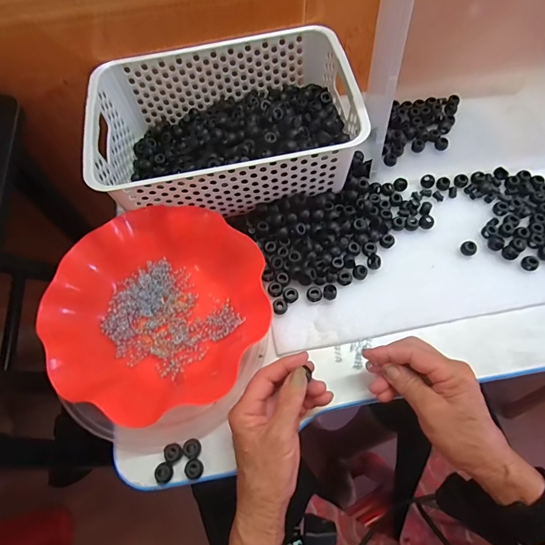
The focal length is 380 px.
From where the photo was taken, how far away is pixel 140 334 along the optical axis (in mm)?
428

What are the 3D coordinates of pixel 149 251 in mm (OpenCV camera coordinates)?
(-148, -25, 450)

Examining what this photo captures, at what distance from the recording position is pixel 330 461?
837 mm

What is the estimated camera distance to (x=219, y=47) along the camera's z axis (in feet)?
1.59

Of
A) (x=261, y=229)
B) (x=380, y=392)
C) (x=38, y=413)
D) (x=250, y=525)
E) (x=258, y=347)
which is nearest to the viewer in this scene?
(x=250, y=525)

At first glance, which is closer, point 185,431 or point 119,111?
point 185,431

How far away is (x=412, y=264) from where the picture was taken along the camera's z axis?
1.496 feet

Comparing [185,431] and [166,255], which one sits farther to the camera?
[166,255]

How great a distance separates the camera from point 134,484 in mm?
364

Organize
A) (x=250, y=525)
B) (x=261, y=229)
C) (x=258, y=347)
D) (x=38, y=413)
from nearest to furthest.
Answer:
(x=250, y=525) < (x=258, y=347) < (x=261, y=229) < (x=38, y=413)

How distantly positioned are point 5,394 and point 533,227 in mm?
684

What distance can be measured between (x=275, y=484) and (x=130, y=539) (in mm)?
1023

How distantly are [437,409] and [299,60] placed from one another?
461mm

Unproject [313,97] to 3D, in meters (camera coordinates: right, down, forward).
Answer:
(0.053, -0.228, 0.493)

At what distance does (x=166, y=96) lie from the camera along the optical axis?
52.4 cm

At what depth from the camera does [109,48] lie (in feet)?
1.56

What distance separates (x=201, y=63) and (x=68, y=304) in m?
0.34

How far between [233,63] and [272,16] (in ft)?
0.24

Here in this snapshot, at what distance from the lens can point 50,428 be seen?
1.685ft

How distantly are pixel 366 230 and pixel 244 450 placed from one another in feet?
0.94

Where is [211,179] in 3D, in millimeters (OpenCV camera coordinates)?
(-67, -101, 410)

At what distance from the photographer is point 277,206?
46.4 cm

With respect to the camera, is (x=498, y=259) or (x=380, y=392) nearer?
(x=380, y=392)
